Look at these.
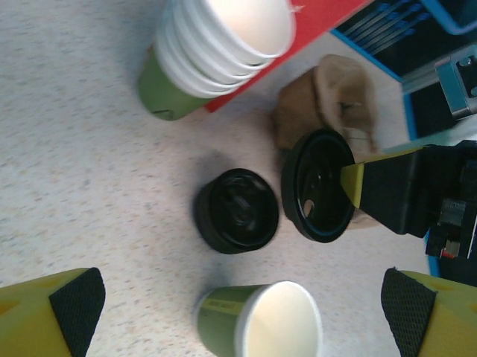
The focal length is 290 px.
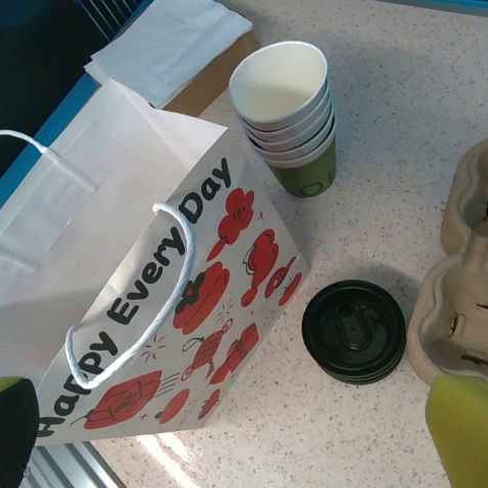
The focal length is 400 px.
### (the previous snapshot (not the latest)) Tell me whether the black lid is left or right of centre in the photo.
right

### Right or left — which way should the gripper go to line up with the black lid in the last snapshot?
right

